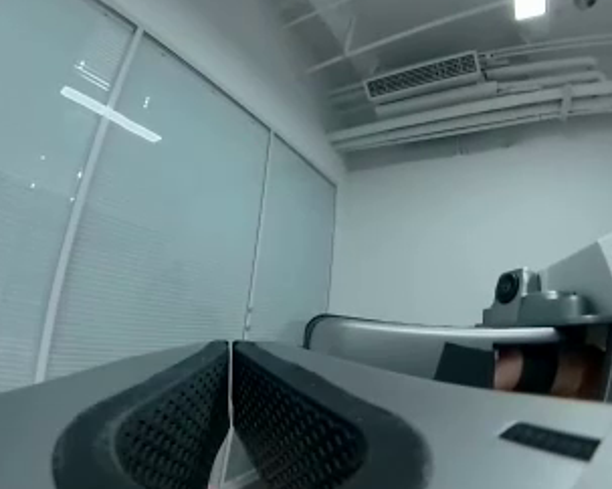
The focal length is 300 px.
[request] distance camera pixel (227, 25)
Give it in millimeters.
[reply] 1546 mm
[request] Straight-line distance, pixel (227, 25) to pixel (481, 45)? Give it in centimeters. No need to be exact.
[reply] 220 cm
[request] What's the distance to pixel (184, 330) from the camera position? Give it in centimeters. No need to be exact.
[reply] 135 cm
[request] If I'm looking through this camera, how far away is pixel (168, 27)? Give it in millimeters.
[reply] 1161 mm
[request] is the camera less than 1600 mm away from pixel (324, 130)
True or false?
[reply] False
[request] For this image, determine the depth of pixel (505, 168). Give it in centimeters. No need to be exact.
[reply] 253 cm
